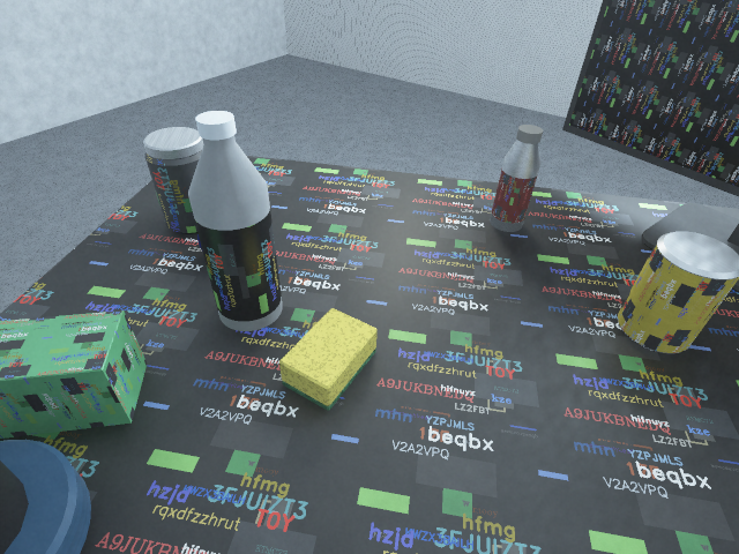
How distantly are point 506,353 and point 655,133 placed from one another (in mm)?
415

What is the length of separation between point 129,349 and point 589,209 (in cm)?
64.8

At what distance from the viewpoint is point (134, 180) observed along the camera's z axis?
2.16 metres

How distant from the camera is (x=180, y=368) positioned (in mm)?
444

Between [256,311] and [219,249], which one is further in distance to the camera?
[256,311]

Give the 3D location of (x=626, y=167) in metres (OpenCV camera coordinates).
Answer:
(1.376, -0.585, 2.433)

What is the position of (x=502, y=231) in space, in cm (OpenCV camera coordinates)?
(18.9, -6.5, 64.5)

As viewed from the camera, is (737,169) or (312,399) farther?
(737,169)

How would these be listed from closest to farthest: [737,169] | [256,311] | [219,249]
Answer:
[219,249], [256,311], [737,169]

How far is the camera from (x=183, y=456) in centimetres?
37.5

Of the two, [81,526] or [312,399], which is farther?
[312,399]

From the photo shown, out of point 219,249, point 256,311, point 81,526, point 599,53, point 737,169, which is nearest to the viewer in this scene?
point 81,526

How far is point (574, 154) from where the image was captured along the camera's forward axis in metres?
2.55

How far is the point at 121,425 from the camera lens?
15.56 inches

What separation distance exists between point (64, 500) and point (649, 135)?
2.544 feet

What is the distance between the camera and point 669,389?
0.44 m

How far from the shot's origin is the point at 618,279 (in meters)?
0.57

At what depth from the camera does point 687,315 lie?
0.44 metres

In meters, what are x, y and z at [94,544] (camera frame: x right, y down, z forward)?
(-0.196, 0.190, 0.323)

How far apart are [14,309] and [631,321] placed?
66.7 cm

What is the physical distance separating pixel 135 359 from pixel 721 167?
2.386 ft

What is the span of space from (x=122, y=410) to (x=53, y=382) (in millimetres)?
58

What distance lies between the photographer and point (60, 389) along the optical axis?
0.35m
